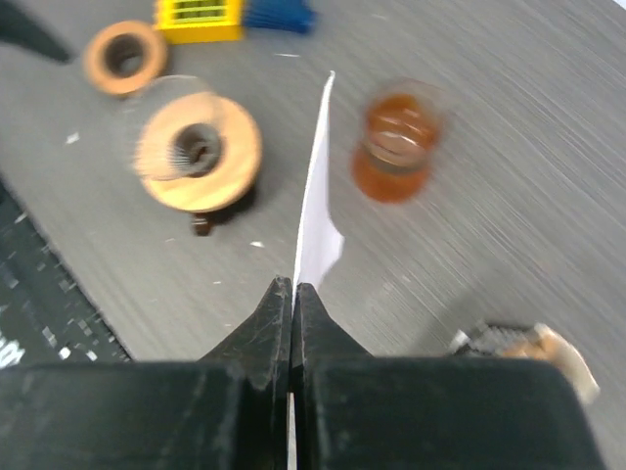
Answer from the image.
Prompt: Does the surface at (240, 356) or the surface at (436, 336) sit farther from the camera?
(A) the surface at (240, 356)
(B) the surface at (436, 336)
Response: (B)

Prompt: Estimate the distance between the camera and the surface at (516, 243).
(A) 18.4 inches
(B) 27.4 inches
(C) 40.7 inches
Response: (A)

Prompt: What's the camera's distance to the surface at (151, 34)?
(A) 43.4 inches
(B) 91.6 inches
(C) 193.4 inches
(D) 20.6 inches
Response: (D)

